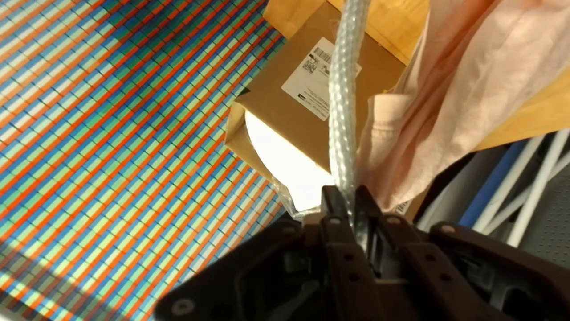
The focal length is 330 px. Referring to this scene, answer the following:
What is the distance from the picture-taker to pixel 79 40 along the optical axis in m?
0.926

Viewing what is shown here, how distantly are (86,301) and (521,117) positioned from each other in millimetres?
1104

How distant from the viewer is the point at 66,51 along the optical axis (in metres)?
0.912

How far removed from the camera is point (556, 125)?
0.605 m

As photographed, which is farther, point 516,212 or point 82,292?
point 516,212

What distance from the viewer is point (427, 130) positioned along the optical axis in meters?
0.185

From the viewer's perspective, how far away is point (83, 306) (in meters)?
0.856

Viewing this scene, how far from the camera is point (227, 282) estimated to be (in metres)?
0.093

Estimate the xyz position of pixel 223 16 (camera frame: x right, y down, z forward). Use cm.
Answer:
(-20.6, -48.1, 107.6)

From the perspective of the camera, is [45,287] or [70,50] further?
[70,50]

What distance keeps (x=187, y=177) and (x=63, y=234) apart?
0.346 m

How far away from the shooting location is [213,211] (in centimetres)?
99.3

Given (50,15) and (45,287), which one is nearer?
(45,287)

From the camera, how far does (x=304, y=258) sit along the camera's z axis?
12.1 cm

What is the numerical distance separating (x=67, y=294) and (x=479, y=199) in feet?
4.355

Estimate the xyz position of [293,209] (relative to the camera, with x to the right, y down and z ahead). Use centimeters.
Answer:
(1.7, 11.7, 81.7)

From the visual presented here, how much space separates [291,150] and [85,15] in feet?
2.439
